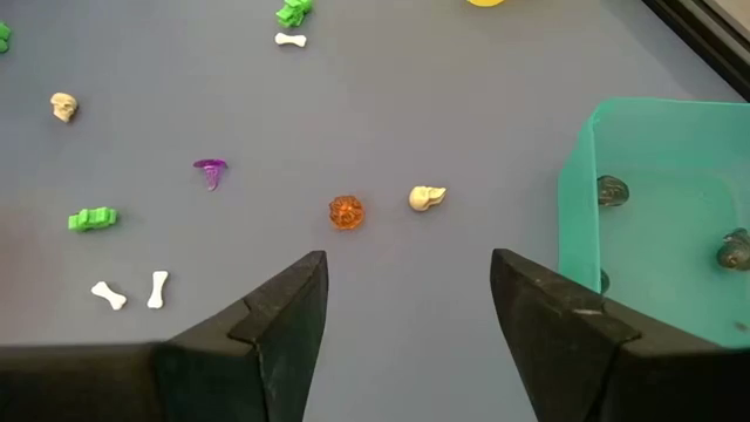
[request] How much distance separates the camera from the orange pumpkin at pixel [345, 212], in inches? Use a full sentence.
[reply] The z-distance from the camera to the orange pumpkin at pixel [345, 212] is 10.1 inches.
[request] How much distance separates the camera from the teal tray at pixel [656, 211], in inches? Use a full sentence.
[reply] The z-distance from the camera to the teal tray at pixel [656, 211] is 9.7 inches.
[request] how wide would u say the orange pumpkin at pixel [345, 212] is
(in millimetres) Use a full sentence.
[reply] A grasp on the orange pumpkin at pixel [345, 212] requires a jaw opening of about 24 millimetres.
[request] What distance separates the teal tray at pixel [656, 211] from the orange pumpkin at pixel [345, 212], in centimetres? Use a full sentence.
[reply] The direct distance between the teal tray at pixel [656, 211] and the orange pumpkin at pixel [345, 212] works out to 20.4 centimetres.
